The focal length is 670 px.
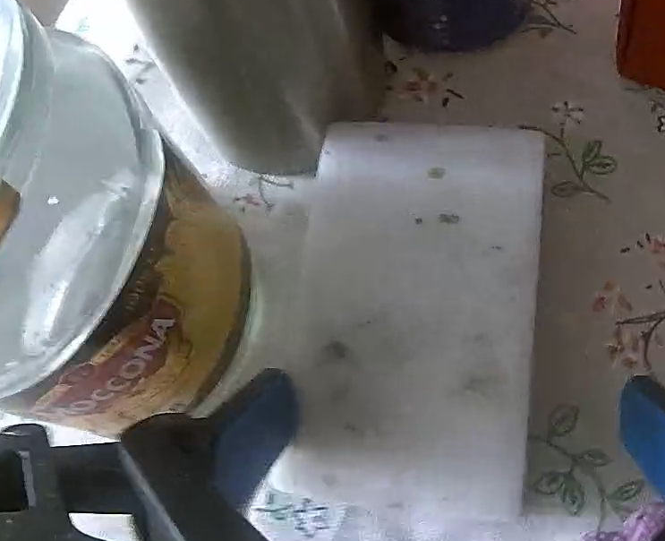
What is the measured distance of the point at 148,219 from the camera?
120 mm

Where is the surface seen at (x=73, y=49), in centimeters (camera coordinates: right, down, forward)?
(-5.0, -3.9, 11.3)

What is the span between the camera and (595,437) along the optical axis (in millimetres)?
155

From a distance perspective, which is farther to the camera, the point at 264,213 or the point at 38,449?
the point at 264,213

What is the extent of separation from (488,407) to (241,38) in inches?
3.96

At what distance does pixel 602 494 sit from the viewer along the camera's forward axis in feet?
0.49

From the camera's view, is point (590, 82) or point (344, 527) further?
point (590, 82)

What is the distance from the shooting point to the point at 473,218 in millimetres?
159

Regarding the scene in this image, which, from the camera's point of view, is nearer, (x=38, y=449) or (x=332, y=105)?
(x=38, y=449)

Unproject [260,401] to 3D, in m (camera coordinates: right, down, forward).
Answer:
(-0.013, 0.024, 0.120)

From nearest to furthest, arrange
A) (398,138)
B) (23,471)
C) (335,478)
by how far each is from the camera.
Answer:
1. (23,471)
2. (335,478)
3. (398,138)

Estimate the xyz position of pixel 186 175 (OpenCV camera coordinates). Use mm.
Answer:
(-32, -20, 141)

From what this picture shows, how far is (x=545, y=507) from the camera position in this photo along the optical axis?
0.502 ft

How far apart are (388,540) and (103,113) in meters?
0.12

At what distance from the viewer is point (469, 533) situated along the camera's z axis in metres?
0.15

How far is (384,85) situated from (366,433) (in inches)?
4.10

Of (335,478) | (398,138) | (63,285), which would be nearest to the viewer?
(63,285)

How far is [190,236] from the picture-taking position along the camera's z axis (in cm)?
13.7

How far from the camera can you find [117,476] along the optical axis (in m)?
0.09

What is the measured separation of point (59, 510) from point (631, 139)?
17.3cm

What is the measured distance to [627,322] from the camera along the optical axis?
0.16 metres

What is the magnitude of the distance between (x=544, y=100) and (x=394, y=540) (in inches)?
5.21

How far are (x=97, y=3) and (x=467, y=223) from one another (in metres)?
0.19
